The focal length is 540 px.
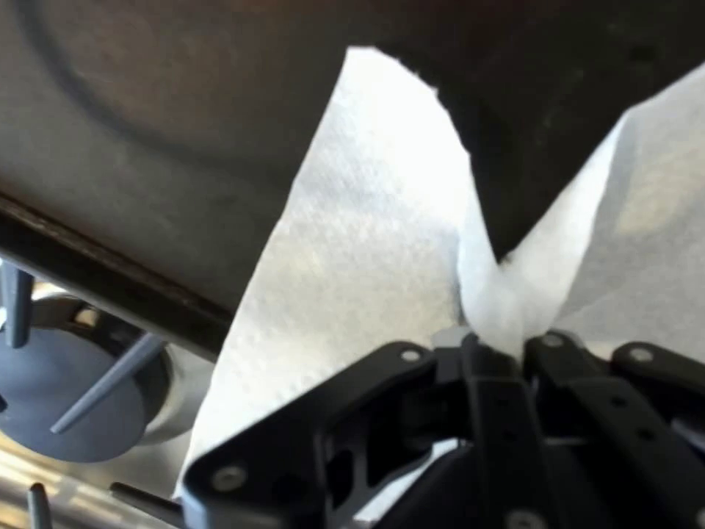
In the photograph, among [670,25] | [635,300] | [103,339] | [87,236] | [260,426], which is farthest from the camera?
[103,339]

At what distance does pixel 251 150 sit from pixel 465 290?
0.072 m

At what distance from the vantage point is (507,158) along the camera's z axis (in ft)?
0.488

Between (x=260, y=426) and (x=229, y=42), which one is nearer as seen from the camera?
(x=260, y=426)

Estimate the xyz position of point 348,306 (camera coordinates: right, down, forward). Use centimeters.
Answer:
(-0.1, 1.2, 15.9)

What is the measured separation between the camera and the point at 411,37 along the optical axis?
0.449 ft

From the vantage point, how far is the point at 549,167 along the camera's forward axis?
5.85 inches

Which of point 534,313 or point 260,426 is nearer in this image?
point 260,426

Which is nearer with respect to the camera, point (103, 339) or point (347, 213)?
point (347, 213)

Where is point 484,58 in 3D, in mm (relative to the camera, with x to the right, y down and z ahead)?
(34, -53, 137)

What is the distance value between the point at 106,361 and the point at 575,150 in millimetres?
233

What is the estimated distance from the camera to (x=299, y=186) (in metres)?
0.155

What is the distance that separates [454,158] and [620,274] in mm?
58

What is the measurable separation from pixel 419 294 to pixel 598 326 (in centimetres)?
5.3

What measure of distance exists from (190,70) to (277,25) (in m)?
0.027

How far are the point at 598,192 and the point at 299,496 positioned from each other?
0.365ft

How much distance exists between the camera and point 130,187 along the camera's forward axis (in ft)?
0.537

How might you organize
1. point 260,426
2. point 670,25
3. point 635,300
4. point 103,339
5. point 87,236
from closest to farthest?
point 260,426 → point 670,25 → point 635,300 → point 87,236 → point 103,339

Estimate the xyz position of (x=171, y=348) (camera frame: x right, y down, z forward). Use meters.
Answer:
(-0.098, 0.046, 0.300)

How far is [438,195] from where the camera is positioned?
5.89 inches

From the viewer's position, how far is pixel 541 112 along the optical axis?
0.142 metres

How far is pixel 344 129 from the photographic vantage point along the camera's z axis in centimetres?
14.8

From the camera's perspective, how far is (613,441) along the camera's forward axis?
85 millimetres
